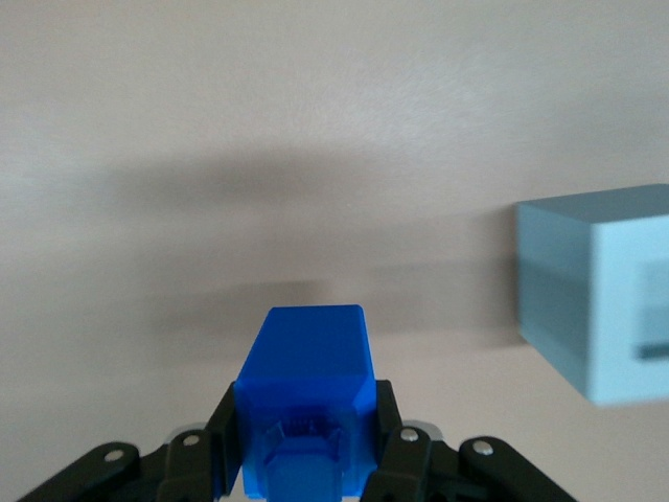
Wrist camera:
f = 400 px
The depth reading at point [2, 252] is 25.6 cm.
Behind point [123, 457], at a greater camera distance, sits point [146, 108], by 13.8 cm.
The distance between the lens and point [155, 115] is 23.9 cm.
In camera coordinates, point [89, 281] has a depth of 26.2 cm.
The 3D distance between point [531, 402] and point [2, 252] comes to 37.2 cm.
